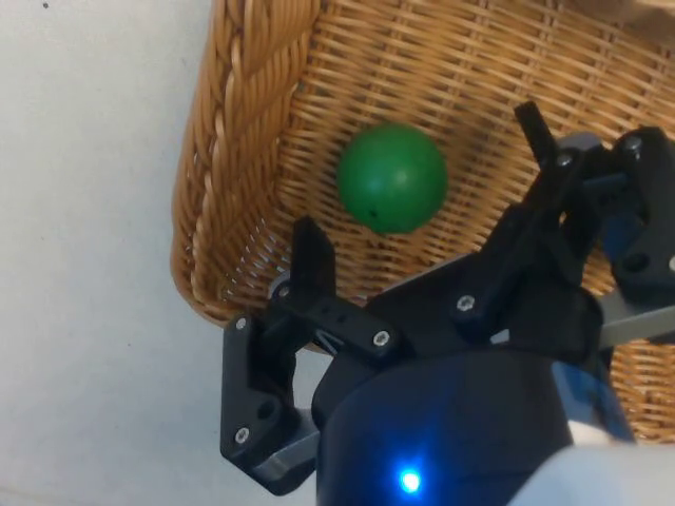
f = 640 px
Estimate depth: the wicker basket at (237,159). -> 24.3 cm.
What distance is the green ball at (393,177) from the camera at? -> 24.8 cm.
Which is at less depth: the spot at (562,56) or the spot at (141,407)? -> The spot at (562,56).
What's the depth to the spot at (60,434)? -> 42.3 cm.
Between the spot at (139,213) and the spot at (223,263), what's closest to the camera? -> The spot at (223,263).
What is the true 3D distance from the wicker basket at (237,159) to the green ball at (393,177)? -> 6.0 cm.
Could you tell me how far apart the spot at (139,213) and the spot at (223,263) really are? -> 7.1 cm.
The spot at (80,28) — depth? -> 26.1 cm.
